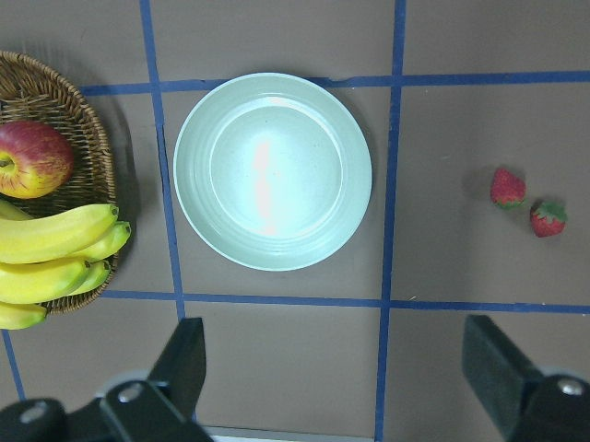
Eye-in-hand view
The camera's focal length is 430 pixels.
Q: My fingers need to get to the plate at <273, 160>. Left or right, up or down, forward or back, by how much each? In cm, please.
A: Left 5 cm / up 4 cm / forward 29 cm.
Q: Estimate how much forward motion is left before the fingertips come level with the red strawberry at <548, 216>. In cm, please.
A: About 25 cm.
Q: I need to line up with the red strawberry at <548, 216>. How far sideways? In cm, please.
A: Right 21 cm.
